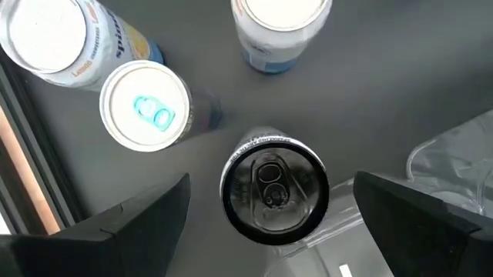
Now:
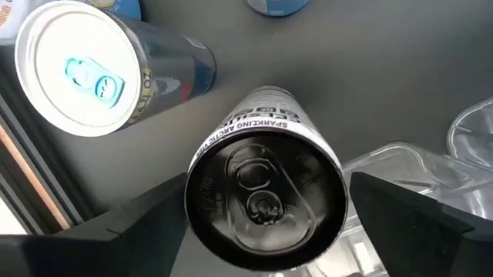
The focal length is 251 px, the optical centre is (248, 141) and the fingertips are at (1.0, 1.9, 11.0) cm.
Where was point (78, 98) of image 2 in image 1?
[140, 123]
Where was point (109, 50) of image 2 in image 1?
[168, 92]
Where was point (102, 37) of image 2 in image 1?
[164, 84]
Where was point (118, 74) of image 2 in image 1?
[171, 108]
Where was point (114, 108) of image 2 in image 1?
[165, 131]
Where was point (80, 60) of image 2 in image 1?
[146, 98]
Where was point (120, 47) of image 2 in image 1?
[174, 91]
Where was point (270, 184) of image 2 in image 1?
[280, 178]
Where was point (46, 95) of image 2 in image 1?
[115, 121]
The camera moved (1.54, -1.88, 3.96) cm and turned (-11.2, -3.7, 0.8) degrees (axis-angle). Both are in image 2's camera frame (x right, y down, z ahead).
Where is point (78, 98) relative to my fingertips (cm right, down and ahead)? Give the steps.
In image 1: (140, 123)
Lens distortion: small
Corrected for the turn = (140, 123) rotated by (11.2, 3.7, -0.8) degrees = (155, 75)
Parallax in x = 155 - 78 = 77 px
Pixels from centre = 155 - 248 = -93 px
Depth = (focal length × move right - pixels from centre × move ahead) / parallax = (251 × 1.54 - (-93) × 3.96) / 77 = (386.54 - (-368.28)) / 77 = 754.82 / 77 = 9.8 cm
Right of the camera = (x - centre x) × depth / focal length = (78 - 248) × 9.8 / 251 = -6.6 cm
Down from the camera = (y - centre y) × depth / focal length = (98 - 141) × 9.8 / 251 = -1.7 cm
From the fingertips = (right, down, depth) - fingertips = (-6.6, -1.7, 9.8) - (1.0, 1.9, 11.0) = (-7.6, -3.6, -1.2) cm
Is that point where the fingertips would close? no
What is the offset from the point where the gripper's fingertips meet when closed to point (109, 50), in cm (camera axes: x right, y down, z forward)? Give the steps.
In image 1: (168, 92)
Lens distortion: small
Corrected for the turn = (168, 92) rotated by (11.2, 3.7, -0.8) degrees = (180, 41)
Parallax in x = 180 - 109 = 71 px
Pixels from centre = 180 - 248 = -68 px
Depth = (focal length × move right - pixels from centre × move ahead) / parallax = (251 × 1.54 - (-68) × 3.96) / 71 = (386.54 - (-269.28)) / 71 = 655.82 / 71 = 9.2 cm
Right of the camera = (x - centre x) × depth / focal length = (109 - 248) × 9.2 / 251 = -5.1 cm
Down from the camera = (y - centre y) × depth / focal length = (50 - 141) × 9.2 / 251 = -3.3 cm
From the fingertips = (right, down, depth) - fingertips = (-5.1, -3.3, 9.2) - (1.0, 1.9, 11.0) = (-6.1, -5.2, -1.8) cm
Is that point where the fingertips would close? no
